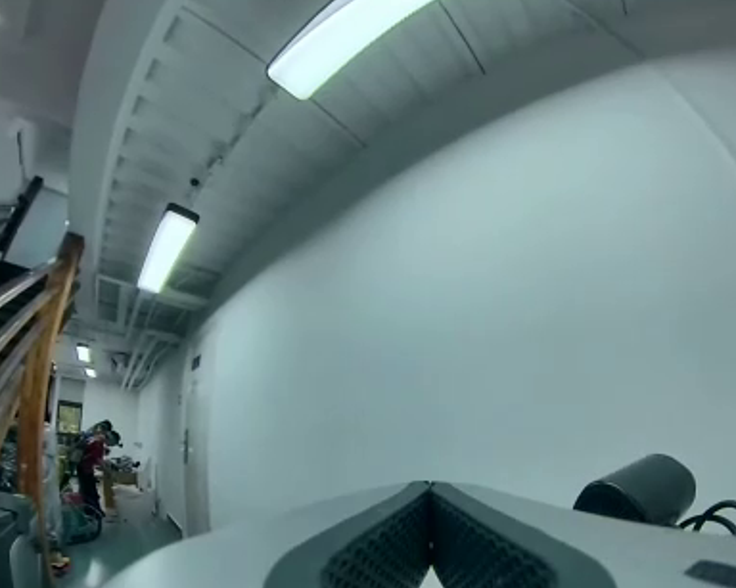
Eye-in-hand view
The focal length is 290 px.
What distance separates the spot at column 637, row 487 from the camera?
about 0.122 meters
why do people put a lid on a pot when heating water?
The lid keeps heat and steam in, so the water boils faster.
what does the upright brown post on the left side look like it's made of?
It looks like it's made of wood.
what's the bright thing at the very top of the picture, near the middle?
It's a long ceiling light that's switched on.
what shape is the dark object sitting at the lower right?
Roughly a cylinder
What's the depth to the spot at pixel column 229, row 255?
about 2.693 meters
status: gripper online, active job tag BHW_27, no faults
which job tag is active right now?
The active job tag is BHW_27.
